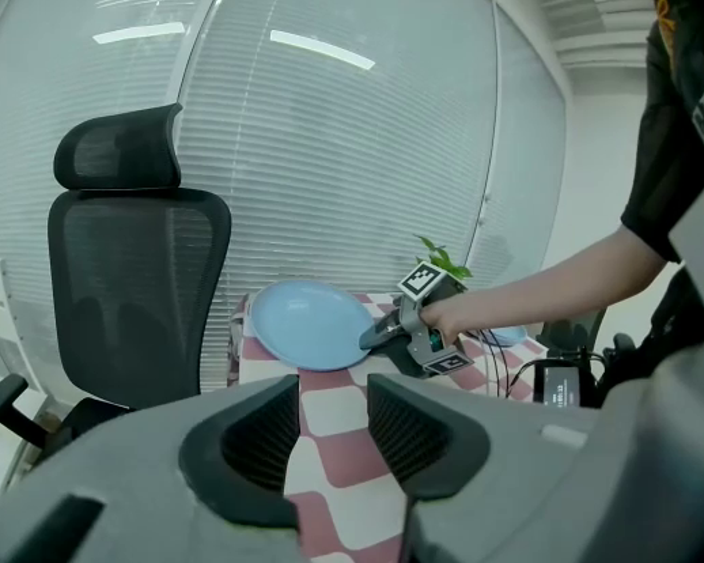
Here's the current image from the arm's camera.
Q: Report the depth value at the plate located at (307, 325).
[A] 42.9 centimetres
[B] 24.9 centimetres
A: [A]
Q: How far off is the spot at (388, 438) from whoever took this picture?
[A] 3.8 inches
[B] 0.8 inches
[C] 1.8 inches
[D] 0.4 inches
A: [A]
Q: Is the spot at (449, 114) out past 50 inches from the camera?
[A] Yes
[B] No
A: [B]
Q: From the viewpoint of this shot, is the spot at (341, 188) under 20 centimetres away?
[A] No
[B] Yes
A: [A]
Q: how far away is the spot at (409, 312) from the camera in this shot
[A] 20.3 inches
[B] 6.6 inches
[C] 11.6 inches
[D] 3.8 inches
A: [C]
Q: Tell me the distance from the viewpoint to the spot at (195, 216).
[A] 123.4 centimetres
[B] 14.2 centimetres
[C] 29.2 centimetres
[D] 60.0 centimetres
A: [C]
